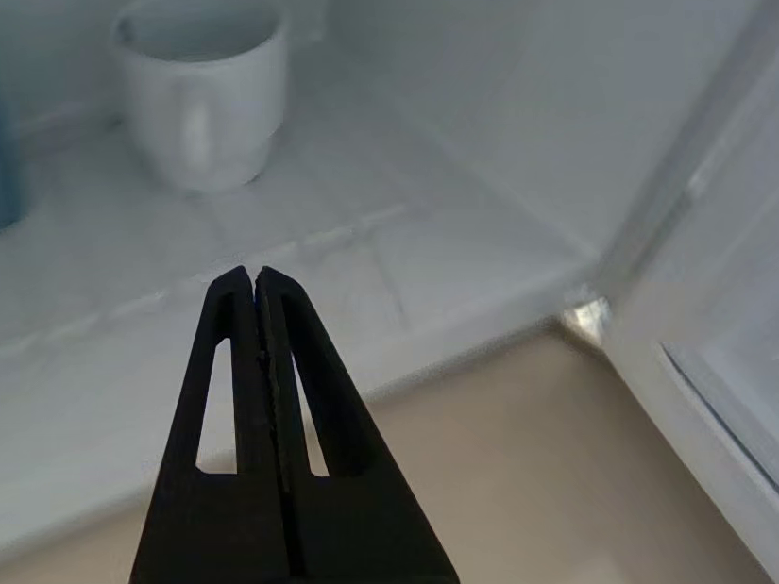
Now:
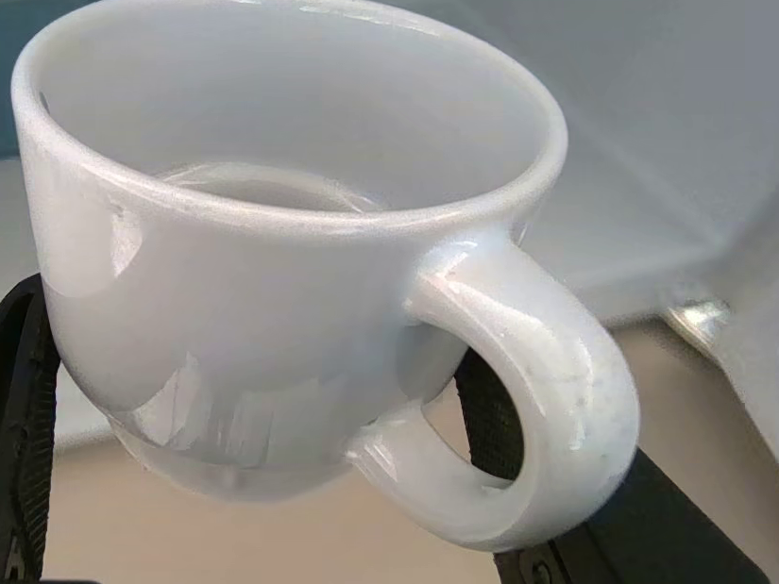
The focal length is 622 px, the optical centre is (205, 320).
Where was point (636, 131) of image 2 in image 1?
[508, 160]
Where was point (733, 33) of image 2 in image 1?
[571, 77]
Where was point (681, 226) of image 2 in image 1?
[559, 242]
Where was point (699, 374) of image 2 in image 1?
[595, 365]
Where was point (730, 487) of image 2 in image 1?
[636, 466]
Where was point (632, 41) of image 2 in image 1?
[491, 83]
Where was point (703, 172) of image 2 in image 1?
[569, 194]
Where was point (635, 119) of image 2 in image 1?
[505, 150]
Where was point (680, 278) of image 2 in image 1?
[566, 287]
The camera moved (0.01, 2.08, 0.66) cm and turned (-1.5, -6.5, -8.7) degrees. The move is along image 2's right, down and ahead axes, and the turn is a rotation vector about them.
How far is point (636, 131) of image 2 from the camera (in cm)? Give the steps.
Same point in image 1: (508, 160)
Lens distortion: small
With the camera's turn undone = (508, 160) rotated by (1.5, 6.5, 8.7) degrees = (627, 188)
Parallax in y = 188 - 131 = 57 px
Pixels from centre = 188 - 320 = -132 px
Depth = (focal length · move down - pixels from centre · move ahead) / parallax = (622 · 2.08 - (-132) · 0.66) / 57 = (1293.76 - (-87.12)) / 57 = 1380.88 / 57 = 24.2 cm
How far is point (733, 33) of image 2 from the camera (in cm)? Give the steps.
Same point in image 1: (571, 77)
Lens distortion: small
With the camera's turn undone = (571, 77) rotated by (1.5, 6.5, 8.7) degrees = (716, 107)
Parallax in y = 107 - 33 = 74 px
Pixels from centre = 107 - 320 = -213 px
Depth = (focal length · move down - pixels from centre · move ahead) / parallax = (622 · 2.08 - (-213) · 0.66) / 74 = (1293.76 - (-140.58)) / 74 = 1434.34 / 74 = 19.4 cm
